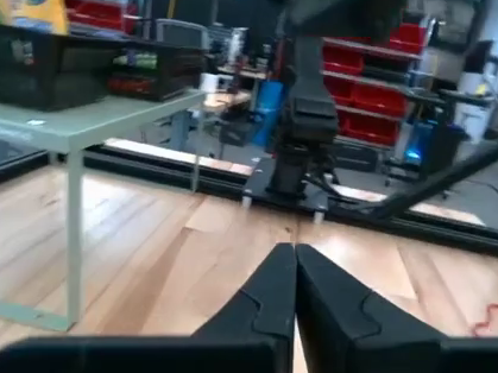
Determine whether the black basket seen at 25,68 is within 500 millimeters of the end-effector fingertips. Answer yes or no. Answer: Yes
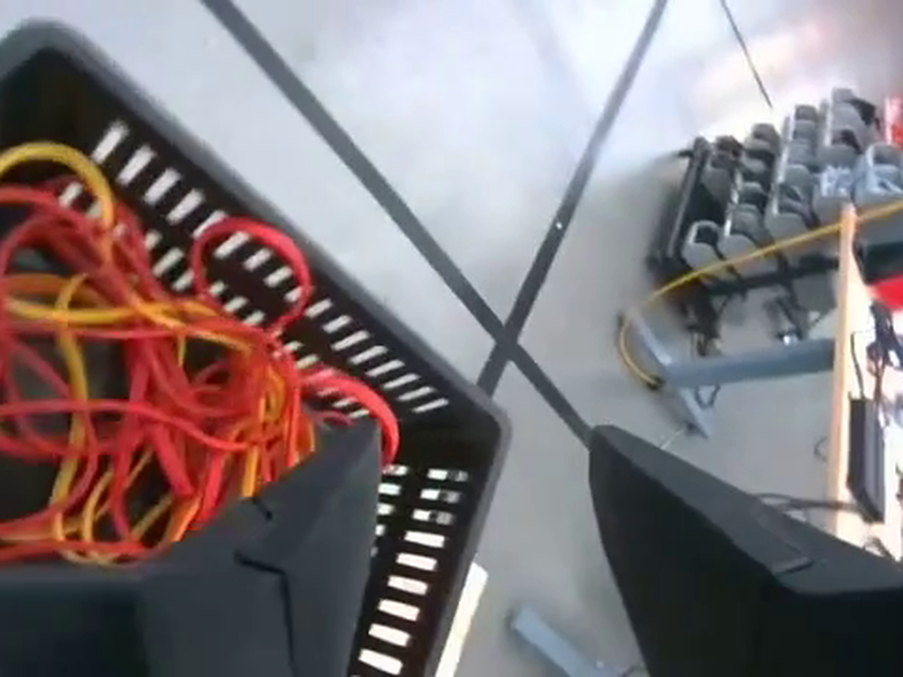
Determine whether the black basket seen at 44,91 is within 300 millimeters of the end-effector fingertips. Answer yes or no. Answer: Yes
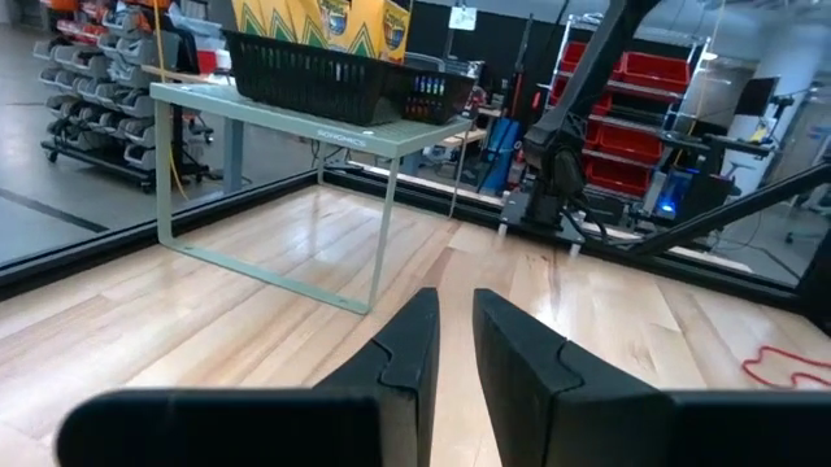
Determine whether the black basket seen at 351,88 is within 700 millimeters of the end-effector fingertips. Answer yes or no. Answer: Yes
